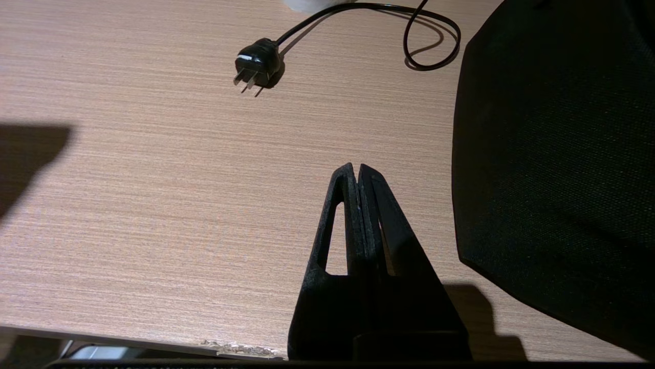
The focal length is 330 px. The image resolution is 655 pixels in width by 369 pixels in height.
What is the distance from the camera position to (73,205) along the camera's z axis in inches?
8.07

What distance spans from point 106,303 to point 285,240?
10.0 cm

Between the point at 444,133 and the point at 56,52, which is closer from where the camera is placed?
the point at 444,133

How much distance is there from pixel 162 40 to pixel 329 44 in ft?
0.506

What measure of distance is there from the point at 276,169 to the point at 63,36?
25.6 centimetres

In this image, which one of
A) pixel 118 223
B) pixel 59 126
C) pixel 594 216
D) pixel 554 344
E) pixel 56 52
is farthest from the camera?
pixel 56 52

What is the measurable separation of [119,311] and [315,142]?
15.5cm

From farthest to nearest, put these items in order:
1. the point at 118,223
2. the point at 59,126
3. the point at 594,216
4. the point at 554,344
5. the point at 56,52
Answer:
the point at 56,52 > the point at 59,126 > the point at 118,223 > the point at 554,344 > the point at 594,216

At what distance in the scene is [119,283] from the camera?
0.590ft

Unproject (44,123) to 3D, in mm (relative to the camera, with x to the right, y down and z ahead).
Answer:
(-210, -46, 243)

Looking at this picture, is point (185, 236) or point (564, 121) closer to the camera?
point (564, 121)

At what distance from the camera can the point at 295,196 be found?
0.214 m

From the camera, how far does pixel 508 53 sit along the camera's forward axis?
0.201 metres

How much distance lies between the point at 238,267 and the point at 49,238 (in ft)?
0.376

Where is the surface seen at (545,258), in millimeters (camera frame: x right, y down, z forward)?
(95, 32, 144)

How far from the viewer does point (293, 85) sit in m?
0.273

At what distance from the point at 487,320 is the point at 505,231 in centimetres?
5.2

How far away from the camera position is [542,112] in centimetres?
15.3

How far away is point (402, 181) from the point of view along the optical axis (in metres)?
0.224

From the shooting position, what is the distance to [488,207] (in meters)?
0.173

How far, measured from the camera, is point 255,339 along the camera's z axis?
0.167 metres

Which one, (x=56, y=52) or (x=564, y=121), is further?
(x=56, y=52)

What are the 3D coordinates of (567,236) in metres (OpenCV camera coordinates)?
(0.097, 0.020, 0.133)
